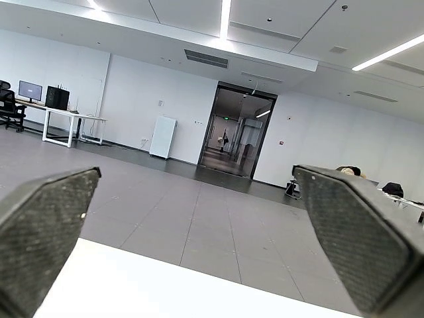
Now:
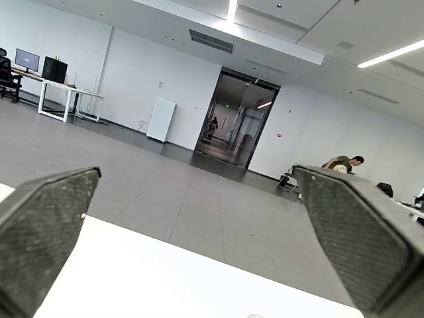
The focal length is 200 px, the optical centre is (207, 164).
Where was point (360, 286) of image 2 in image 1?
on the gripper
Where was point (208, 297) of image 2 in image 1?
out of view
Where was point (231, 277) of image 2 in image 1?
[260, 305]
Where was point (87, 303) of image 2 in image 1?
out of view
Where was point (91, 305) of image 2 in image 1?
out of view
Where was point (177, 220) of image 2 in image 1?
[188, 238]
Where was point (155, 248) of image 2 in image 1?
[177, 280]
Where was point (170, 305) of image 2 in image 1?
out of view
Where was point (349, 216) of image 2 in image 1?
on the gripper
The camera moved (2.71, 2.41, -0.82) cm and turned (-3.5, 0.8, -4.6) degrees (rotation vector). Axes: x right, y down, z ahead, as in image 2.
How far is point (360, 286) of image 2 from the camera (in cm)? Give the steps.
In image 1: it moves with the camera, so can't triangulate
Depth by eye ≈ 5.8 cm
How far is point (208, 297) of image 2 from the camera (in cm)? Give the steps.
In image 1: out of view, so can't triangulate
Depth by eye ≈ 36.2 cm
